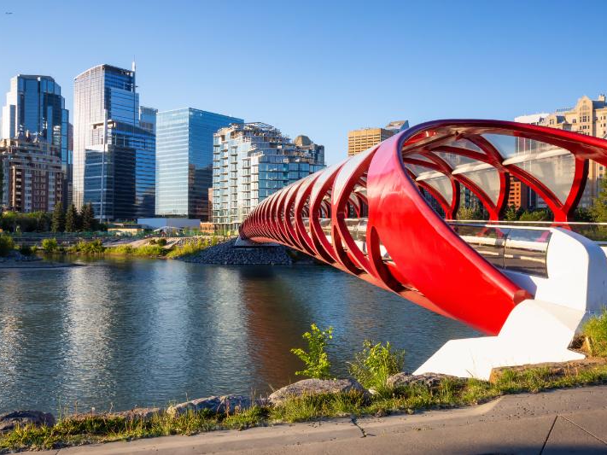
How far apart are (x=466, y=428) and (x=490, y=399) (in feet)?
2.56

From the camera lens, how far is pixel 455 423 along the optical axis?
4348 millimetres

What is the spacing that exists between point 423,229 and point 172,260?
193ft

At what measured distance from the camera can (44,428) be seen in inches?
182

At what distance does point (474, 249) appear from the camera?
25.1 feet

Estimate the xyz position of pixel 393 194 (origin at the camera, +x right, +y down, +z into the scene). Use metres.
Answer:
(1.42, -0.53, 8.92)

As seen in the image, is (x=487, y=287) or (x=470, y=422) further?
(x=487, y=287)

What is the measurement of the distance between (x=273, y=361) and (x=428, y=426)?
11.7 meters

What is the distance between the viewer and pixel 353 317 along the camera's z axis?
22.0 metres

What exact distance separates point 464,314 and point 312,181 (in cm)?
947

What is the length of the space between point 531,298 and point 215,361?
412 inches

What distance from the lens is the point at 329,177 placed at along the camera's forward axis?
46.0 ft

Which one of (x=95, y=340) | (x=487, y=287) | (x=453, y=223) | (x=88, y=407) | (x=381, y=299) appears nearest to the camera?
(x=487, y=287)

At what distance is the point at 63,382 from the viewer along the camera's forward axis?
534 inches

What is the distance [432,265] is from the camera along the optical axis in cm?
814

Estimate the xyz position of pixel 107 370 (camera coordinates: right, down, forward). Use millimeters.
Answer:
(-5183, 3765, 14919)

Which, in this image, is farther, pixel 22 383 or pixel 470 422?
pixel 22 383

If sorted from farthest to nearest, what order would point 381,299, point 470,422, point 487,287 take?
point 381,299
point 487,287
point 470,422

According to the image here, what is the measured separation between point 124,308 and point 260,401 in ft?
73.5

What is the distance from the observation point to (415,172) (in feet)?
75.2

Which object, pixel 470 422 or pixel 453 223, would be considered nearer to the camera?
pixel 470 422

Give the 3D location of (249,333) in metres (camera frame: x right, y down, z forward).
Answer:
(-1.90, 3.75, 19.96)

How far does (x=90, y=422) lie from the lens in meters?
4.76
